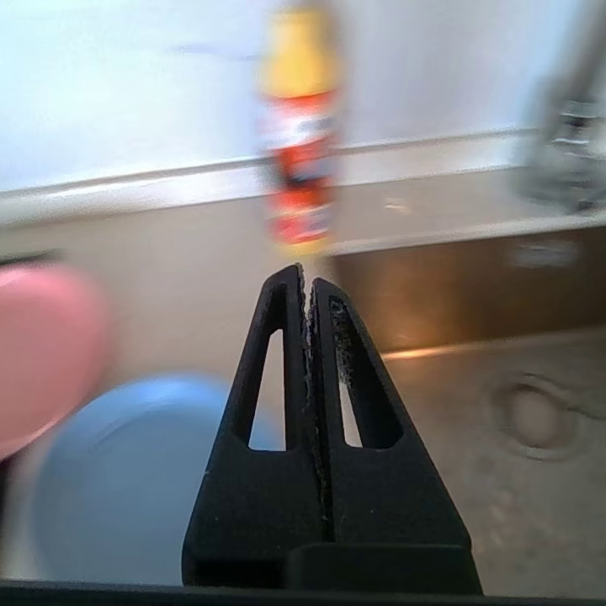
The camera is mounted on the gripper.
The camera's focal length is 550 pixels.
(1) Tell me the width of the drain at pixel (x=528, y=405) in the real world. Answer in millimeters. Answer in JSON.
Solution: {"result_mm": 103}
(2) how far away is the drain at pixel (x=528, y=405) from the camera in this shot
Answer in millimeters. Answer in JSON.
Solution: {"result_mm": 656}
